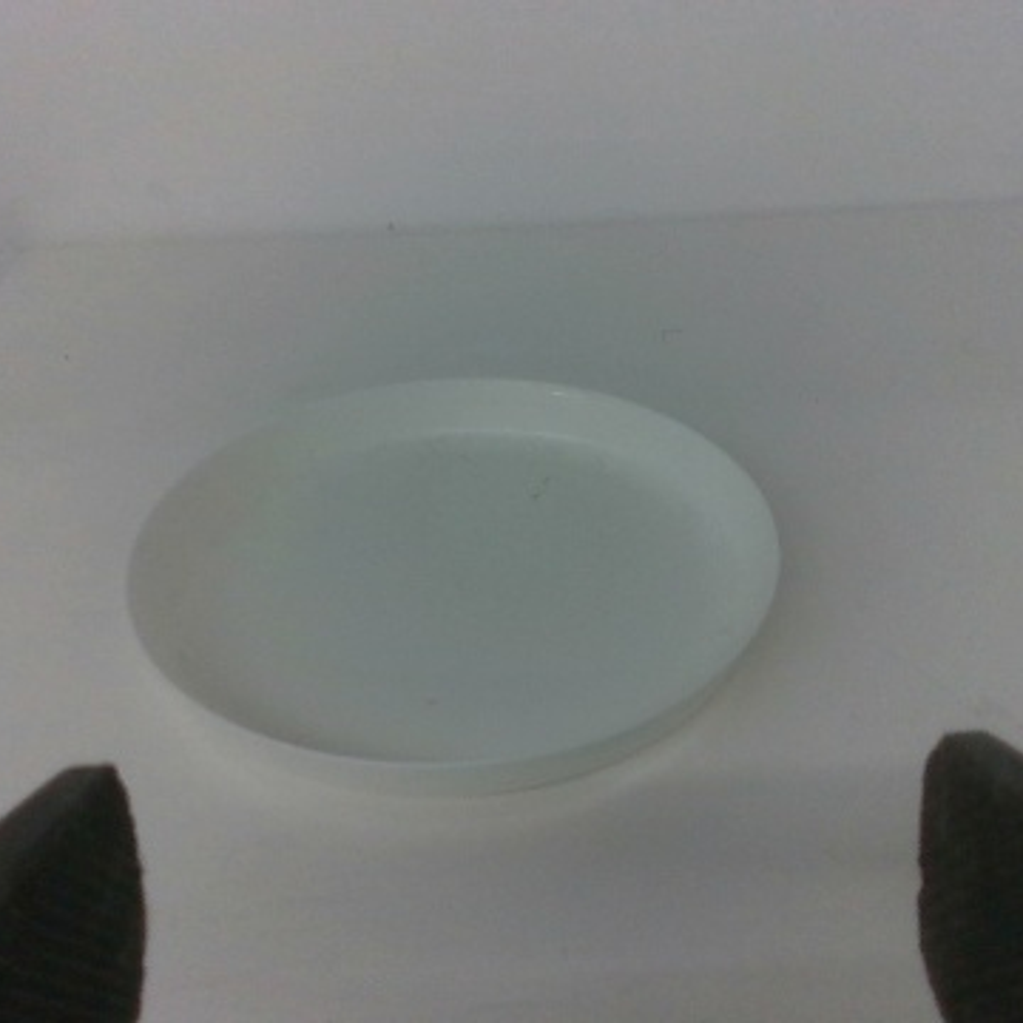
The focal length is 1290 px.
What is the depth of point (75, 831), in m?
0.10
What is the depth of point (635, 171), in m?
0.62
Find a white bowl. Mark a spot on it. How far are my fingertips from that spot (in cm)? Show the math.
Where the fingertips would meet: at (542, 847), depth ≈ 11.9 cm
White bowl: at (453, 578), depth ≈ 38.9 cm
Ahead = object depth - fingertip depth = 38.9 - 11.9 = 27.0 cm
Right of the fingertips ≈ -1.8 cm
Down from the fingertips ≈ -1.1 cm
Straight-line distance = sqrt(ahead^2 + right^2 + down^2) = sqrt(27.0^2 + (-1.8)^2 + (-1.1)^2) = 27.1 cm
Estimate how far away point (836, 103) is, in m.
0.61
